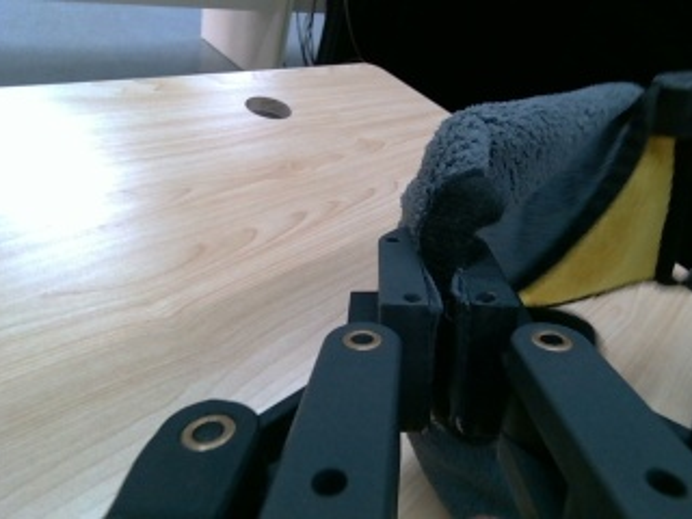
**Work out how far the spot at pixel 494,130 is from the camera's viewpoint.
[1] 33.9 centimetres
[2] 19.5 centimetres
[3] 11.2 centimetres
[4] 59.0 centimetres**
3

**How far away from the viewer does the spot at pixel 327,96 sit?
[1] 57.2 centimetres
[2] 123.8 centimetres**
1

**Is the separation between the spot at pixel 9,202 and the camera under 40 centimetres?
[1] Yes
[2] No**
1

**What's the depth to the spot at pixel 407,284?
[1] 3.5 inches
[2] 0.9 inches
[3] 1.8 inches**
1

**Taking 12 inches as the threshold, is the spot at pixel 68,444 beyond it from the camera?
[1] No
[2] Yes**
1

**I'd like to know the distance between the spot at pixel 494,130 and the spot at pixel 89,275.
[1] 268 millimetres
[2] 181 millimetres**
1

